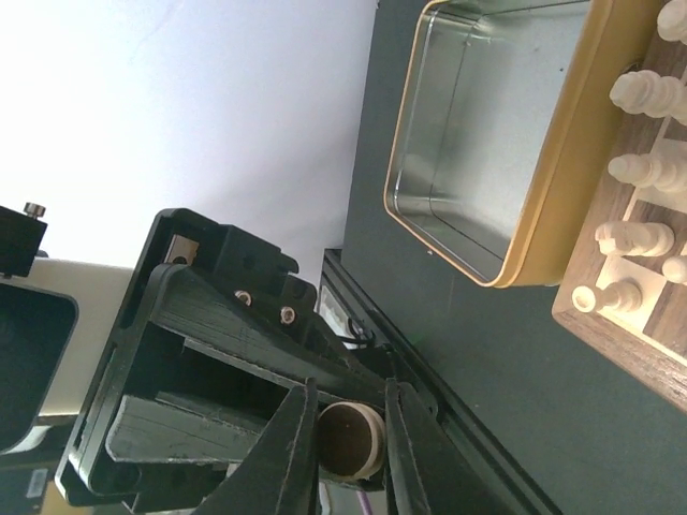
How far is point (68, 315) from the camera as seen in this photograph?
12.0cm

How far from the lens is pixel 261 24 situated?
0.599m

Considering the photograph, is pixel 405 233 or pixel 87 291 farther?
pixel 405 233

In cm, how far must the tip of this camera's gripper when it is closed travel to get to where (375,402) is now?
0.7

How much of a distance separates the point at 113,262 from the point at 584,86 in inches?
26.06

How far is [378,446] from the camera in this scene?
7.7cm

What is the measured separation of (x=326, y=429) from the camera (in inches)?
3.15

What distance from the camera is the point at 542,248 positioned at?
25.9cm

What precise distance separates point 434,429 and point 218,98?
2.101ft

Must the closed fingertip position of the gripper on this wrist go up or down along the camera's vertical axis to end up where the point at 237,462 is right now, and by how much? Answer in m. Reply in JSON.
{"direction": "down", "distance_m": 0.019}

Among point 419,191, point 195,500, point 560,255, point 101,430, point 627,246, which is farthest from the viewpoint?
point 419,191

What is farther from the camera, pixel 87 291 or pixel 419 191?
pixel 419 191

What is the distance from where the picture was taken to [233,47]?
60.0 centimetres

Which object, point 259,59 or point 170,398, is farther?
point 259,59

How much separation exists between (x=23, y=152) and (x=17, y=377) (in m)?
0.600

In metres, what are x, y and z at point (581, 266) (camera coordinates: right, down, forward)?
(0.141, 0.005, 0.243)

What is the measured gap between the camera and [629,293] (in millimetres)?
210

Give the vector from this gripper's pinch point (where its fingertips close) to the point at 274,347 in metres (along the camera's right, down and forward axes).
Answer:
(-0.020, -0.010, 0.015)

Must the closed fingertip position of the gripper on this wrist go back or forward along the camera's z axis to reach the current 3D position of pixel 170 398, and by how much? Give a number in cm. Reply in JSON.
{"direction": "forward", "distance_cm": 2.7}

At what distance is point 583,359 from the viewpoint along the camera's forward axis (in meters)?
0.268

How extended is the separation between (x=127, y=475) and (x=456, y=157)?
0.362 meters

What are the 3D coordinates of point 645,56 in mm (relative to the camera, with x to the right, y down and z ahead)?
(162, -107, 219)

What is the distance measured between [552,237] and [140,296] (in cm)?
23.1

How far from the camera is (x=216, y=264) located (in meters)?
0.157

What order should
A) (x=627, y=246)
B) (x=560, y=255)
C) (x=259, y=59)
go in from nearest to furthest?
(x=627, y=246)
(x=560, y=255)
(x=259, y=59)

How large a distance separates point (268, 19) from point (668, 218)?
57.8 cm

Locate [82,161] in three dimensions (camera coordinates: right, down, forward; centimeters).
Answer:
(-36.7, -13.9, 59.4)
